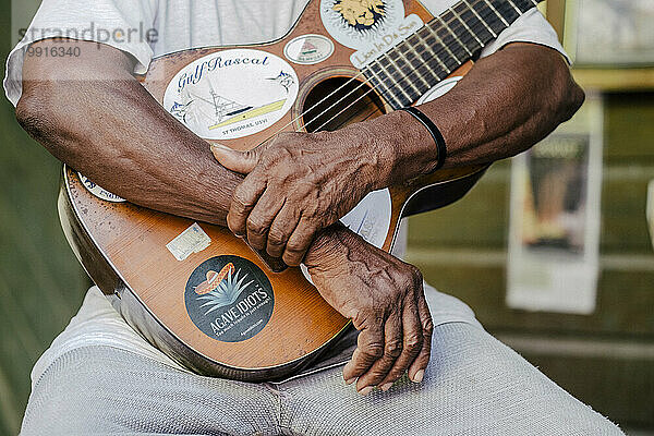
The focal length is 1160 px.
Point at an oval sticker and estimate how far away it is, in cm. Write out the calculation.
Pixel: (232, 93)
Edges: (164, 105), (297, 82)
Size in the image = √((297 − 164)² + (105 − 82)²) = 135 px
True size ≈ 13.0 cm
Distance from the camera = focal length × true size ÷ size in the image = 1160 × 13.0 ÷ 135 = 111.7 cm
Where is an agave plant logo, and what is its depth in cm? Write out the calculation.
Pixel: (229, 298)
Edges: (189, 277), (268, 319)
Size in the image = √((268 − 189)² + (319 − 277)²) = 89 px
True size ≈ 8.2 cm
Distance from the camera = focal length × true size ÷ size in the image = 1160 × 8.2 ÷ 89 = 106.9 cm
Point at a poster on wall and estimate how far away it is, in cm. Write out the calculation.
Pixel: (557, 219)
Edges: (544, 311), (590, 99)
Size in the image = √((590 − 544)² + (311 − 99)²) = 217 px
True size ≈ 38.4 cm
Distance from the camera = focal length × true size ÷ size in the image = 1160 × 38.4 ÷ 217 = 205.3 cm
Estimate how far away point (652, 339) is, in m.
2.045
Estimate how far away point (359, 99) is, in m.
1.166
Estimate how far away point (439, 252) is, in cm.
213.2
